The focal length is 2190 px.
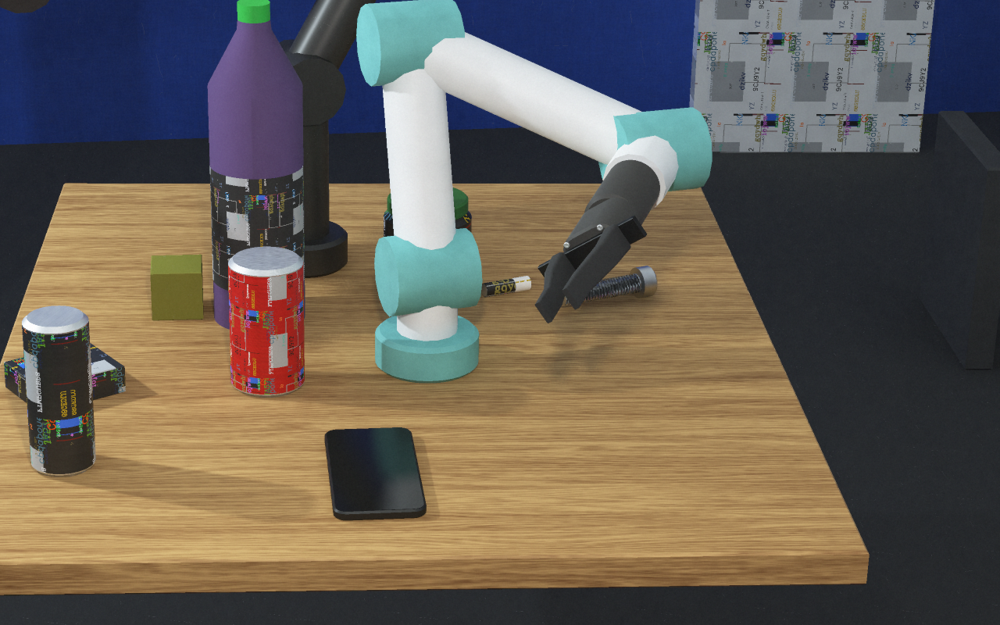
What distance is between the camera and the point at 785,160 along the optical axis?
182.85 inches

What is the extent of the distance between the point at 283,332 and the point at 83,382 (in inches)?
8.48

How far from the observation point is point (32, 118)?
4608 mm

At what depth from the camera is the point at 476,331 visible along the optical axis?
2.013m

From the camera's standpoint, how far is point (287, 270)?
1.906m

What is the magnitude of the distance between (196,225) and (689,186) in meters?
0.640

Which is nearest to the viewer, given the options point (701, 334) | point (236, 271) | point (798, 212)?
point (236, 271)

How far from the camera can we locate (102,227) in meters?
2.335

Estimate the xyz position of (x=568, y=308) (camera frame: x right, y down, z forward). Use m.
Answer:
(0.067, -0.003, 2.155)

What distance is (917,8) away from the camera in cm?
458.3

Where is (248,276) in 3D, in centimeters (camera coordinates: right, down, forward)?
(-21.8, -3.1, 190.0)

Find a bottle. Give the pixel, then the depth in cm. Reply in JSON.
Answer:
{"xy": [254, 149], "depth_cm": 201.0}

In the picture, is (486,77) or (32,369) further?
(486,77)

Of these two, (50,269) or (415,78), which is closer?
(415,78)

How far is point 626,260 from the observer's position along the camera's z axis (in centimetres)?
228.2

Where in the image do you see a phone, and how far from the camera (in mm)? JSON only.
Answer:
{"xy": [374, 474], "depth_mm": 1794}

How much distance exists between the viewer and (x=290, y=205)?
2047 mm

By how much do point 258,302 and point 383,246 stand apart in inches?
5.31

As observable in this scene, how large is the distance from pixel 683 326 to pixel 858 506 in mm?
1146
